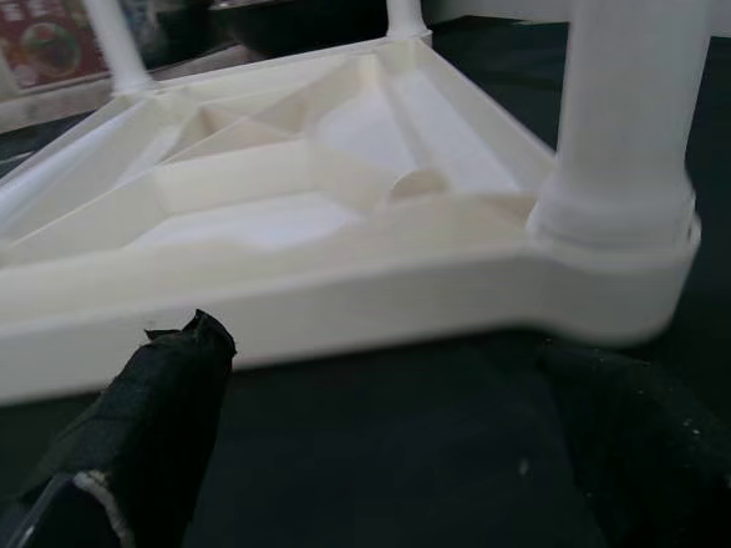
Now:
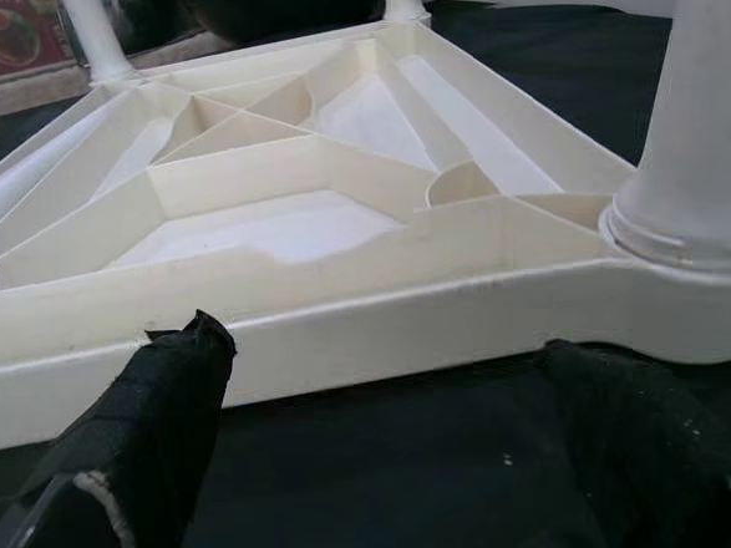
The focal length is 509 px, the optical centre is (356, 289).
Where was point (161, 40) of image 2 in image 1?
[193, 53]
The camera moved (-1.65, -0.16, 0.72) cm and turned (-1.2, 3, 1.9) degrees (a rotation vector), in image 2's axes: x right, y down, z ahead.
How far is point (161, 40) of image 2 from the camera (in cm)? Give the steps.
Same point in image 1: (193, 53)
Lens distortion: small
Without the rotation = (193, 53) rotated by (1.2, -3, -1.9) degrees = (153, 41)
Shift in x = 153 - 161 = -8 px, too small to triangulate
Depth ~ 89.4 cm
